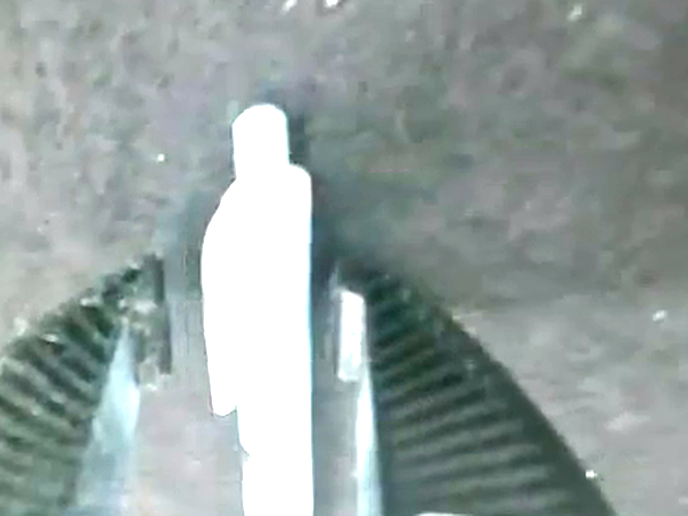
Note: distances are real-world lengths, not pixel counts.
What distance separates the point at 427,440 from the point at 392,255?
0.029 m.
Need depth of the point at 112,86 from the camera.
0.100 m.
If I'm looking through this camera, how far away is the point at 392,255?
0.118 m.
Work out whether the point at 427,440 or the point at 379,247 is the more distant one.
The point at 379,247.
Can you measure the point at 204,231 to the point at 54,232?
0.024 m.
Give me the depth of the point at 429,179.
0.107 m.
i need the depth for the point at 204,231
0.118 m.
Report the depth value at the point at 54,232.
0.122 m.
